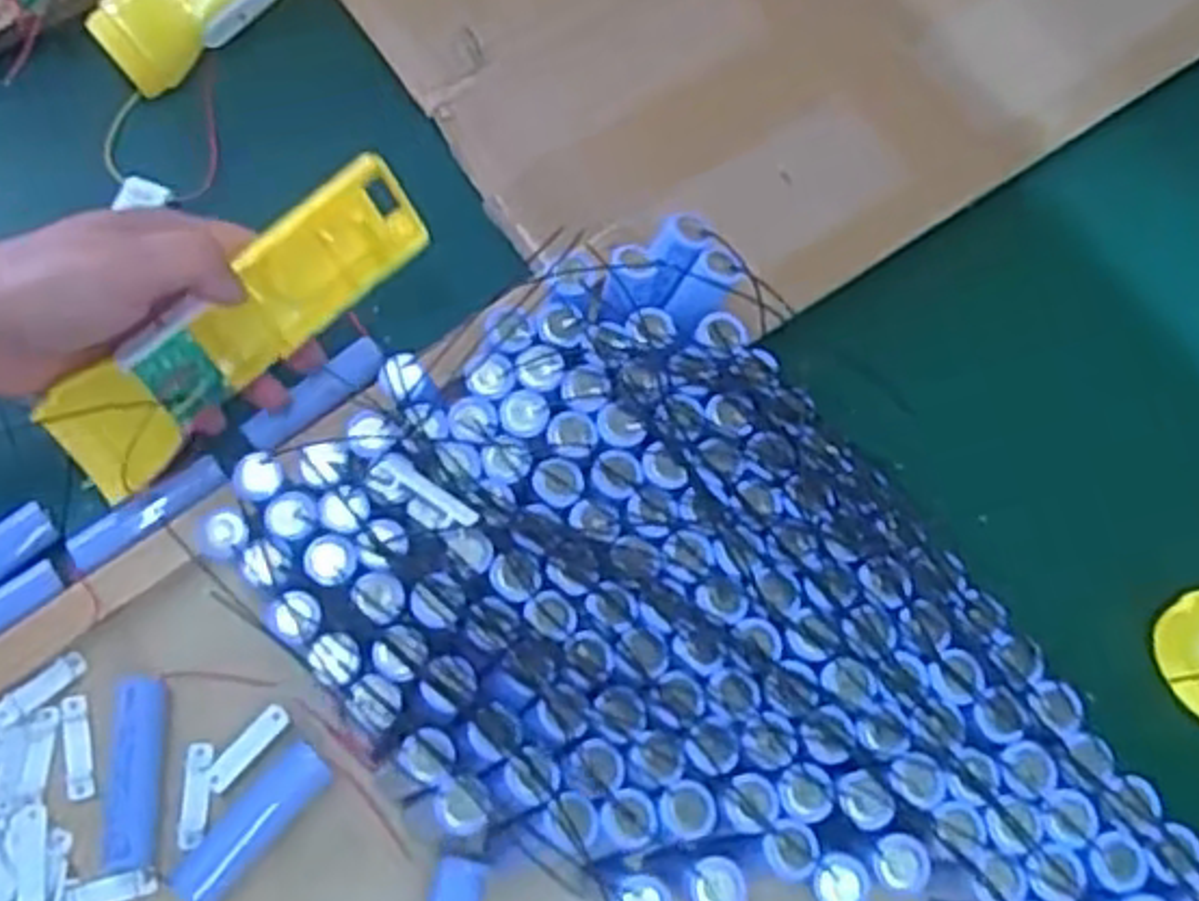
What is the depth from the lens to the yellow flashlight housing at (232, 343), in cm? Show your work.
Edge pixels: (70, 458), (409, 198)
Actual size across the line of sight ~ 16.6 cm
Apparent size = sqrt((409 - 70)**2 + (458 - 198)**2) = 427 px
Focal length ~ 1220 px
Depth = focal length * actual size / apparent size = 1220 * 16.6 / 427 = 47.4 cm
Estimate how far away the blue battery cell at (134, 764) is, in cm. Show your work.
Edge pixels: (143, 677), (124, 874)
Actual size across the line of sight ~ 7.2 cm
Apparent size = sqrt((143 - 124)**2 + (874 - 677)**2) = 198 px
Depth = focal length * actual size / apparent size = 1220 * 7.2 / 198 = 44.4 cm
